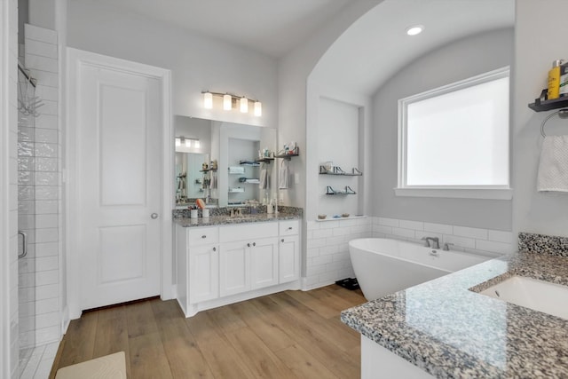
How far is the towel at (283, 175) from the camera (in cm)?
340.2
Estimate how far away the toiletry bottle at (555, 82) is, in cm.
130.8
